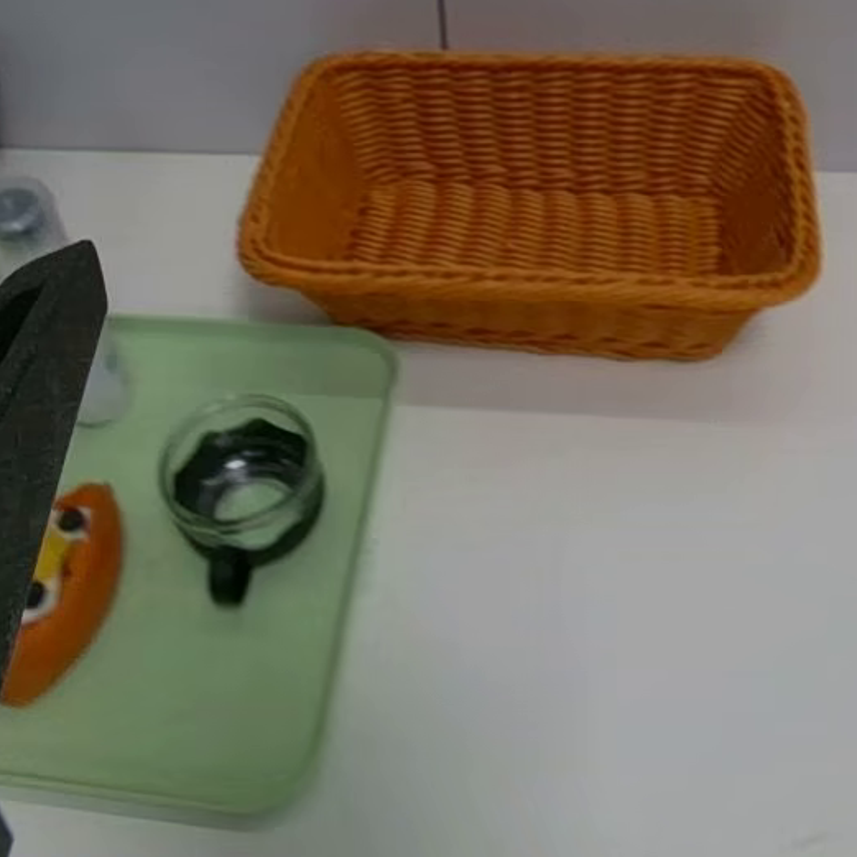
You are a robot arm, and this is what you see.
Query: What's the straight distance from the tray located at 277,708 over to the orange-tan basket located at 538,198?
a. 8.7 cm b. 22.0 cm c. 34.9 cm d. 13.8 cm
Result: c
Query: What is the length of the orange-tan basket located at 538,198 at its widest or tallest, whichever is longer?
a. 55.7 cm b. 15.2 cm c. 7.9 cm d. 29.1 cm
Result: d
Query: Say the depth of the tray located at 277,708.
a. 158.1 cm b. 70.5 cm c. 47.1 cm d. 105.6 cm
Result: c
